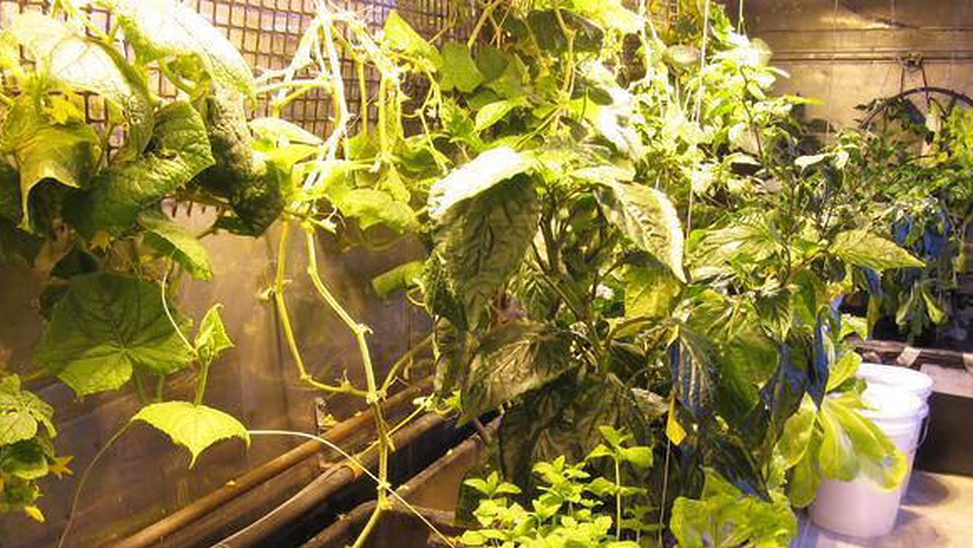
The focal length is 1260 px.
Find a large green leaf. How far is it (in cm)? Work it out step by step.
Position in the image: (109, 334)
Endpoints: (39, 344), (175, 327)
Size in pixels = sqrt((175 - 39)^2 + (344 - 327)^2) = 137 px
Actual size ≈ 15.4 cm
Distance = focal length * actual size / size in pixels = 1260 * 15.4 / 137 = 141.6 cm
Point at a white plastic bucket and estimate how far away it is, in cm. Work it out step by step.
Position in the image: (861, 491)
Endpoints: (844, 535), (908, 391)
Size in pixels = sqrt((908 - 844)^2 + (535 - 391)^2) = 158 px
Actual size ≈ 37.9 cm
Distance = focal length * actual size / size in pixels = 1260 * 37.9 / 158 = 302.2 cm
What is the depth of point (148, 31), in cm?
123.9
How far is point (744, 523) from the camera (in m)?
1.527
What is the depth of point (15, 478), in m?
1.345
